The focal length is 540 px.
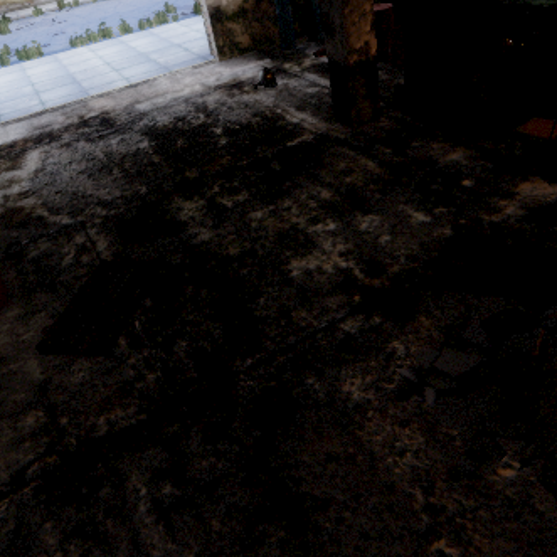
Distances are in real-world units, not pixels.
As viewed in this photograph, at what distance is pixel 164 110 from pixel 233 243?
529cm

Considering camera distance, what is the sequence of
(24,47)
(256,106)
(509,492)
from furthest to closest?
(24,47)
(256,106)
(509,492)

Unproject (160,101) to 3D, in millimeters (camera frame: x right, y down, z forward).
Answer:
(-2396, -3657, 10870)

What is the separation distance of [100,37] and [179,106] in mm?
8812

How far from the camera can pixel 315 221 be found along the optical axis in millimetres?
6424

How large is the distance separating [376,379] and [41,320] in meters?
3.58

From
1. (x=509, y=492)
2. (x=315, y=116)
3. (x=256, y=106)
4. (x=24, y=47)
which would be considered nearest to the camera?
(x=509, y=492)

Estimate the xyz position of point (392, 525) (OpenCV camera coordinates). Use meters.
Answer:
(0.73, 1.55, 3.52)

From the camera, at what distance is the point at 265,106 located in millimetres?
9705

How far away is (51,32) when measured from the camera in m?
19.1

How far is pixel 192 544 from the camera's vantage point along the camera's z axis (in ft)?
12.0

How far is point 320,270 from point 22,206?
4.95m

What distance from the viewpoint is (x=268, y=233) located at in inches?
252

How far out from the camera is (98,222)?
286 inches

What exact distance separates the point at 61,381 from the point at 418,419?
3165 millimetres

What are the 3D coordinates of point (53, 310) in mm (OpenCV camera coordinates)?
(-2405, 314, 5913)

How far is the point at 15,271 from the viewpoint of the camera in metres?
6.65

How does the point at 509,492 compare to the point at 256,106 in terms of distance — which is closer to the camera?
the point at 509,492

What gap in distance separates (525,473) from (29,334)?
15.5ft

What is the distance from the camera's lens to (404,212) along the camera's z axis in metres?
6.24

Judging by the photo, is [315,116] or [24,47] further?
[24,47]

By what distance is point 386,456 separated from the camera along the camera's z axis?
12.8 feet
